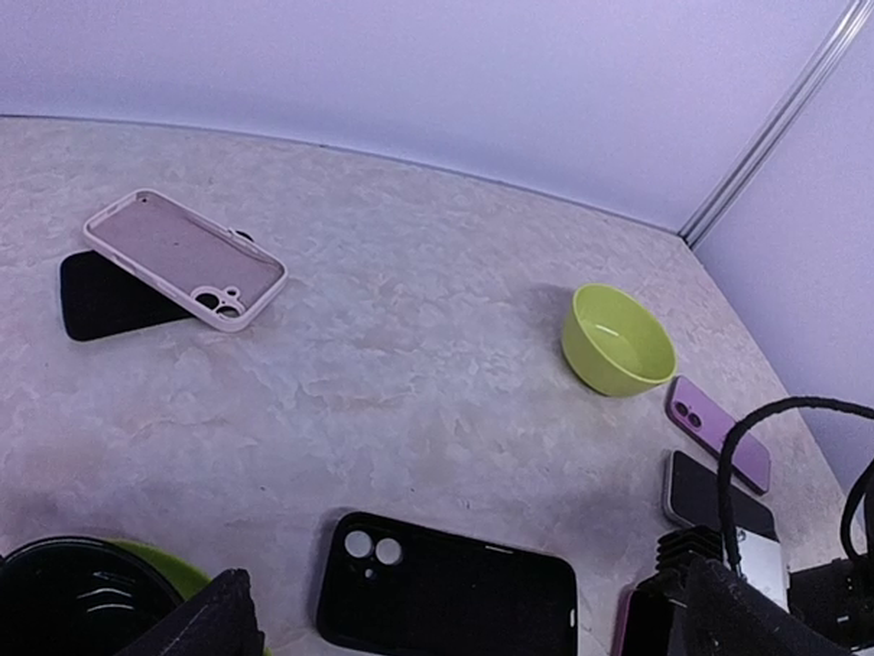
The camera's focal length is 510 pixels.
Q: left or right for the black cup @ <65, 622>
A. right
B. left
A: B
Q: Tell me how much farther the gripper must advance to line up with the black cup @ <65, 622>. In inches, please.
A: 0.7 in.
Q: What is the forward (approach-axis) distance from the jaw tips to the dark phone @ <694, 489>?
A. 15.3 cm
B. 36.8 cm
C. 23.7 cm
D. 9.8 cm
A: C
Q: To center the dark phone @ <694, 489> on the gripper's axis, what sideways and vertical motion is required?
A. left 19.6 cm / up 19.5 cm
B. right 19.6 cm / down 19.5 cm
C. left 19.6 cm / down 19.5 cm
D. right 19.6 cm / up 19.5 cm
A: B
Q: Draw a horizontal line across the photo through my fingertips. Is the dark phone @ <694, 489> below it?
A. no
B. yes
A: A
